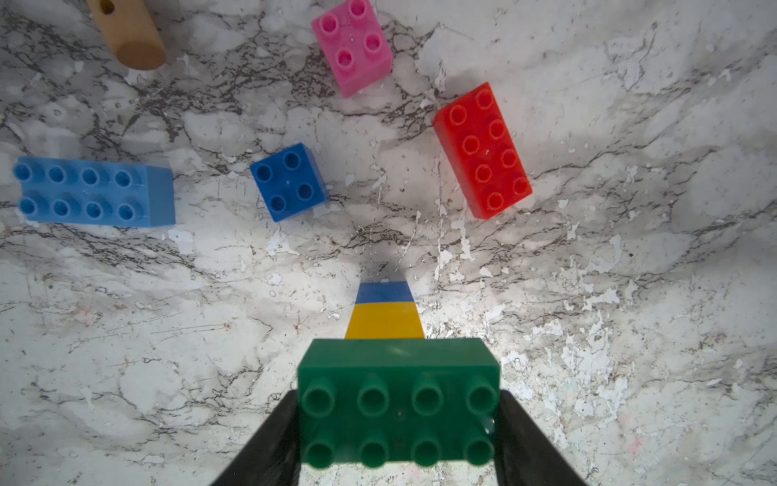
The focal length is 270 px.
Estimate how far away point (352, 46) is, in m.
0.14
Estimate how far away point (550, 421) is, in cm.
20.9
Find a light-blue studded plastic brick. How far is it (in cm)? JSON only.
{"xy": [74, 191], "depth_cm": 14.5}
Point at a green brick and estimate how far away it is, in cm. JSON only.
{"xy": [398, 399], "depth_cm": 7.9}
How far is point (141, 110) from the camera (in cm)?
15.7
